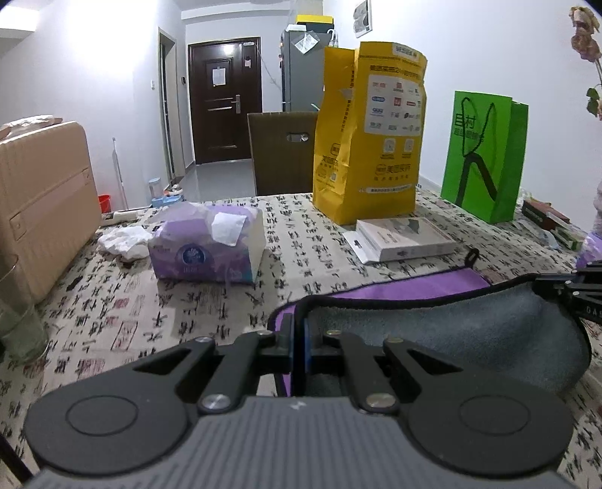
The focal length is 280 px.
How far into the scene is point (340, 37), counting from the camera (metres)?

The camera is 2.223 m from point (340, 37).

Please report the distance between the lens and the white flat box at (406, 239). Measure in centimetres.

Looks like 37.8 cm.

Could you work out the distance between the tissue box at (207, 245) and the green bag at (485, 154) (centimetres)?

About 54.8 cm.

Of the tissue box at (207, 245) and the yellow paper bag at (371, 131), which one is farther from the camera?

The farther one is the yellow paper bag.

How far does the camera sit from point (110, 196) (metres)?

It's about 2.276 m away.

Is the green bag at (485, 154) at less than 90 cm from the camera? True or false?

true

